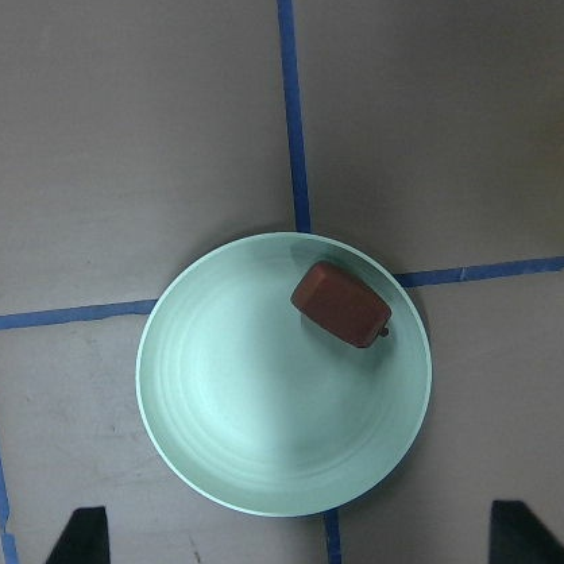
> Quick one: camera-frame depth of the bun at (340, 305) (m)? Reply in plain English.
The estimated depth of the bun at (340, 305) from the camera is 0.392 meters.
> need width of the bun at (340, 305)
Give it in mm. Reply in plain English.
Measured across, the bun at (340, 305) comes to 40 millimeters.
